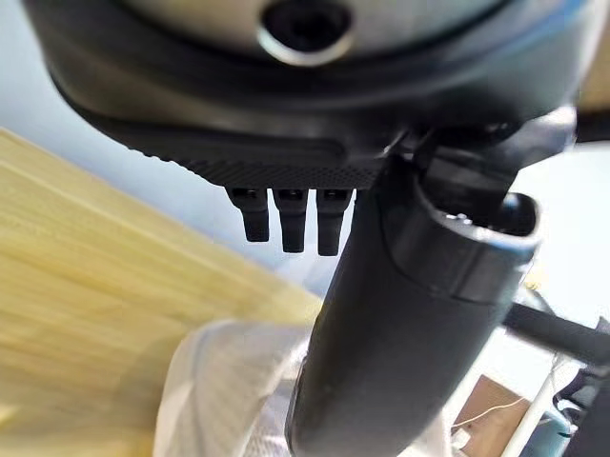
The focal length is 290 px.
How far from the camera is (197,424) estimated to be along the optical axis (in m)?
0.136

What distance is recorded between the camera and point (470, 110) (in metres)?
0.047

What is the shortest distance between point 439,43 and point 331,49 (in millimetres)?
15

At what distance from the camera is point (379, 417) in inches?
2.79

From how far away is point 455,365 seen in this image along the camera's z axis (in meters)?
0.059

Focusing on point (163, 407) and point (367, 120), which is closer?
point (367, 120)

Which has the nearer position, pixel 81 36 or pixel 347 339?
pixel 81 36

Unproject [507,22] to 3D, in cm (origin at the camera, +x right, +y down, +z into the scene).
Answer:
(2.4, -2.8, 3.7)

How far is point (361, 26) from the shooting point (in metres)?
0.038

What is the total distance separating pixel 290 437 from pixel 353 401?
0.035 metres

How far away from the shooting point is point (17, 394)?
0.103m

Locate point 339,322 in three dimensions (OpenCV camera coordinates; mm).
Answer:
(4, 18, 64)

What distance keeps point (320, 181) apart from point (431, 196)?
32 mm

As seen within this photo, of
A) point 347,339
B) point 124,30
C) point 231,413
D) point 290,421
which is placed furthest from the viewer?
point 231,413

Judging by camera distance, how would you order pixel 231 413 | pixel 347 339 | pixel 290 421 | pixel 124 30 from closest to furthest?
pixel 124 30 → pixel 347 339 → pixel 290 421 → pixel 231 413

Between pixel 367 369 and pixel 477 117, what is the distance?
0.054 m

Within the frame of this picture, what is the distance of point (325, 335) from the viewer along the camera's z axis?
69 millimetres

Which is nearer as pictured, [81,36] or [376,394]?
[81,36]

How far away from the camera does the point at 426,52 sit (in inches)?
1.63

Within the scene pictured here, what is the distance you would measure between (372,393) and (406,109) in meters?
0.060

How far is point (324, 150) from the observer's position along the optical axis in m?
0.054

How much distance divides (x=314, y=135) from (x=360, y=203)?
0.017 metres

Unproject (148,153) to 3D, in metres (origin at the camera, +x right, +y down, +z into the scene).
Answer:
(-0.036, -0.018, 0.061)
